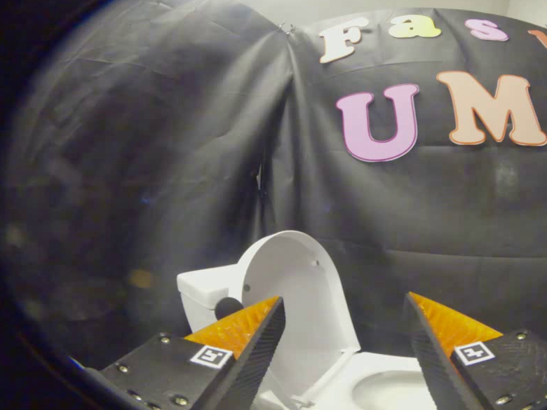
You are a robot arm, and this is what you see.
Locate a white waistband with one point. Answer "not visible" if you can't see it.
not visible

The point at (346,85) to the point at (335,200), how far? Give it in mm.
537

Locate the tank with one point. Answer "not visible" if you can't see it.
(204,294)

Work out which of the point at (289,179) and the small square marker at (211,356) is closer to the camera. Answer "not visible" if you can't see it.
small square marker at (211,356)

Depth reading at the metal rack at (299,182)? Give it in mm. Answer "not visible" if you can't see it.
not visible

